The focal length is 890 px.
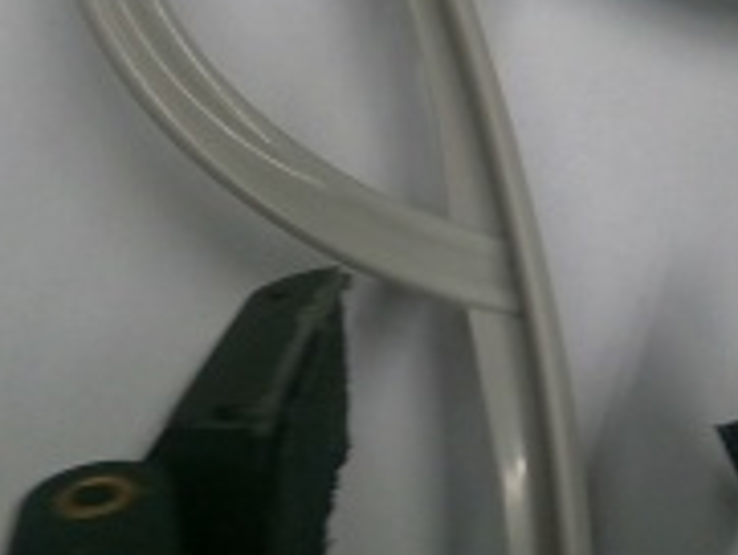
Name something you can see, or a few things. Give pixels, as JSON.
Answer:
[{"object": "hanger bar", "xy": [536, 467]}]

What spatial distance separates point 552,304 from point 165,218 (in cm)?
5.2

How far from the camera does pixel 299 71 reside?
128 mm

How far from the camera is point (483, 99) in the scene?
0.10m

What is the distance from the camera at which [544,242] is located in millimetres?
119

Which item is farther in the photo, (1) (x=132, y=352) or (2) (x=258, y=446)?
(1) (x=132, y=352)

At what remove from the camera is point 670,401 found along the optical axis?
4.37 inches

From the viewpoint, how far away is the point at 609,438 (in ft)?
0.36

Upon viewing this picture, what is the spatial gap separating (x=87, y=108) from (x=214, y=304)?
34 millimetres

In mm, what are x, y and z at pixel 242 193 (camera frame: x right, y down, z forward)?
(-13, -9, 97)

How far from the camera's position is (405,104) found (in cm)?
12.6

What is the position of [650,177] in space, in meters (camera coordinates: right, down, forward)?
(0.040, -0.014, 0.122)

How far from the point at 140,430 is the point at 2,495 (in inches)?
0.67

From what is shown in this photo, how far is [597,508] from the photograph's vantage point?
10.6cm

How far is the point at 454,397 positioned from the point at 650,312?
0.095 feet

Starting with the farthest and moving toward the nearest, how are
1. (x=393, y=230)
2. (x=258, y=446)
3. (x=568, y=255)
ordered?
(x=568, y=255) → (x=393, y=230) → (x=258, y=446)

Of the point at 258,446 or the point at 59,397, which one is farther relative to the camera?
the point at 59,397

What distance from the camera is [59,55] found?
0.13 metres
